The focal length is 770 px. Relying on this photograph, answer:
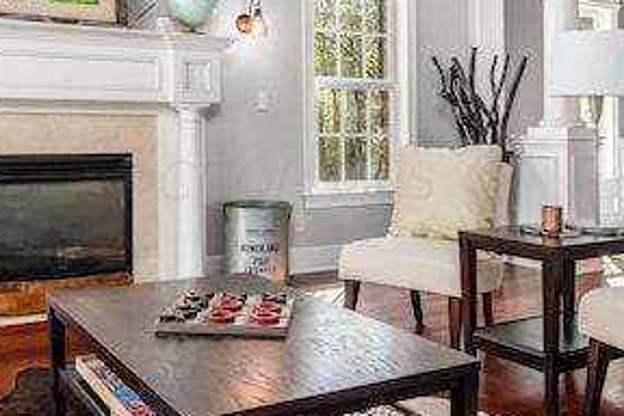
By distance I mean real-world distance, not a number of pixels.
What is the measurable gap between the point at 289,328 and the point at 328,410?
45 cm

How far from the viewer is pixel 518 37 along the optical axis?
6.10 m

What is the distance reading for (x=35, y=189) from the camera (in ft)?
13.2

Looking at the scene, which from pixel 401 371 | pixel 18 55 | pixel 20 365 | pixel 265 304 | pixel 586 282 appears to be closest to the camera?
pixel 401 371

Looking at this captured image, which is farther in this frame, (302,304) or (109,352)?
(302,304)

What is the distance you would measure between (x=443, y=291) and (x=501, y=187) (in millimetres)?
712

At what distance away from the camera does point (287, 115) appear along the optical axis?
4.87 m

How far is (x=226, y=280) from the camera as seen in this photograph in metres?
2.55

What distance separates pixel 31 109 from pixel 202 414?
302 centimetres

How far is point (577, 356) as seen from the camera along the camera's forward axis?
8.78 ft

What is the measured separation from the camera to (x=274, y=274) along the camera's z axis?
4.44 m

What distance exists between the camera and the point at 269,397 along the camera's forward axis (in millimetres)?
1437

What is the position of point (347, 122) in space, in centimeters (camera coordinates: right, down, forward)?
(24, -58, 523)

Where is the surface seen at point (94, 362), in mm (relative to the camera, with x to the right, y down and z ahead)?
(-616, 436, 2184)

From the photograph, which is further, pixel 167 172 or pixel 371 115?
pixel 371 115

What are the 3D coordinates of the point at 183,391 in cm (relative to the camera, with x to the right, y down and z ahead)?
(-24, 34, 146)

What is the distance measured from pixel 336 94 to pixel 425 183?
1.66 m

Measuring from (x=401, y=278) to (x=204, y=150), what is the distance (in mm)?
1694

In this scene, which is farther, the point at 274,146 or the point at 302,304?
the point at 274,146

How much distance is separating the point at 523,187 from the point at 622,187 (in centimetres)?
193

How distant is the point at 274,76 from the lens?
15.7ft

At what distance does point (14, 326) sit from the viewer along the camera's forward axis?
3.65 m

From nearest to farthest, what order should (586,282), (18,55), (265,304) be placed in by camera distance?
(265,304) < (18,55) < (586,282)
